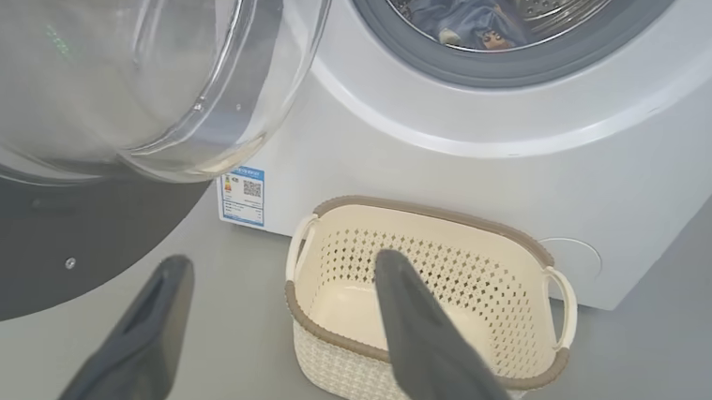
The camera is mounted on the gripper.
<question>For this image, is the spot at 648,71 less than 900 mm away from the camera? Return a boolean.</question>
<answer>true</answer>
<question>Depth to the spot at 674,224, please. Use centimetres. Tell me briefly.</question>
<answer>The spot at 674,224 has a depth from the camera of 53.9 cm.</answer>
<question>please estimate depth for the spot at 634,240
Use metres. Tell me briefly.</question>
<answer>From the viewpoint of this photo, the spot at 634,240 is 0.562 m away.</answer>
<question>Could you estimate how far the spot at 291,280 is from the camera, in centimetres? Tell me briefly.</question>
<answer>The estimated depth of the spot at 291,280 from the camera is 45.1 cm.</answer>
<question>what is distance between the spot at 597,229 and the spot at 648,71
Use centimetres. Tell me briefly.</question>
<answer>The Euclidean distance from the spot at 597,229 to the spot at 648,71 measures 18.6 cm.</answer>
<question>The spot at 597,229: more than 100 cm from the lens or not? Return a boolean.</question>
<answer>false</answer>
